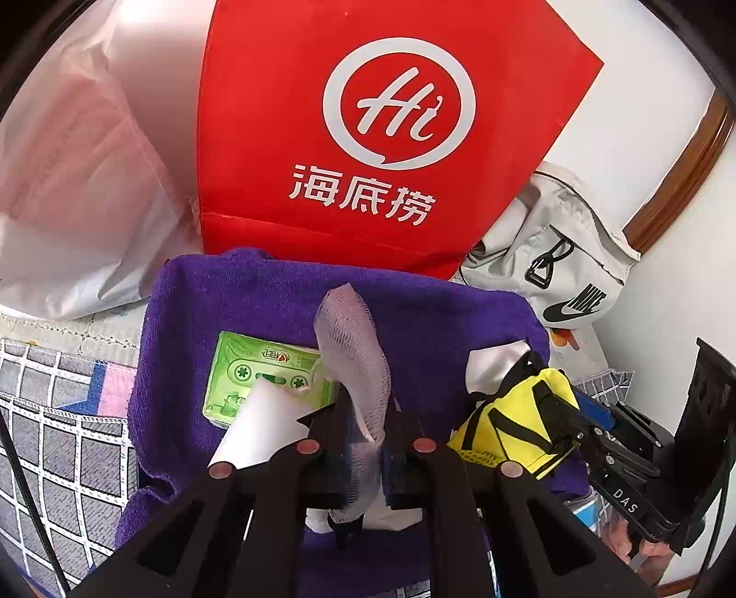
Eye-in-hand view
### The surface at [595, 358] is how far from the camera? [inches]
About 14.5 in

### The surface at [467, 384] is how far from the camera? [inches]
About 8.2 in

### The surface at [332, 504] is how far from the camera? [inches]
About 2.6 in

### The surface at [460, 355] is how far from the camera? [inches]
About 9.6 in

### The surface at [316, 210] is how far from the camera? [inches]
About 7.0 in

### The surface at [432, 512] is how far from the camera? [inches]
About 2.2 in

